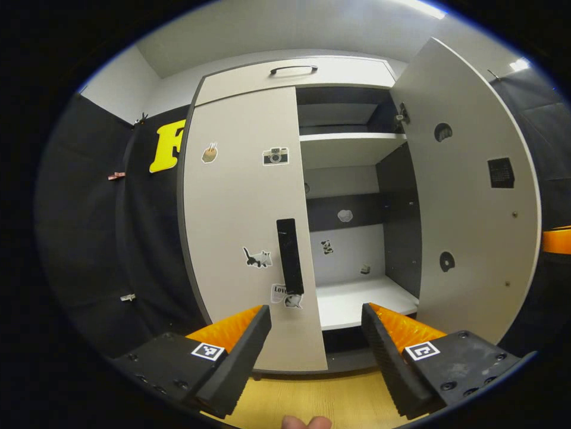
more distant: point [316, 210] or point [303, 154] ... point [316, 210]
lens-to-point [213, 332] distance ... 9 cm
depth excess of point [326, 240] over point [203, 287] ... 27 cm
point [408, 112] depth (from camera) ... 27 cm
